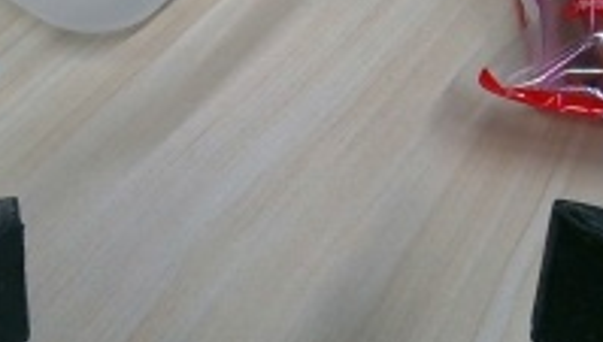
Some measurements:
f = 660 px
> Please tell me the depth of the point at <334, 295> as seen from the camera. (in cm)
Around 15.2 cm.
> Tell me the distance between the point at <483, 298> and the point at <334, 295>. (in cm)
My estimate is 3.6 cm.
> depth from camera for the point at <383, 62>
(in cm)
The camera is 19.3 cm from the point at <383, 62>.
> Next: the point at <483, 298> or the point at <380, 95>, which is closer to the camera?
The point at <483, 298> is in front.
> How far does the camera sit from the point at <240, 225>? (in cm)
Somewhere near 15.6 cm.
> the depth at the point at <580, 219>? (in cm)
Maybe 9.5 cm.
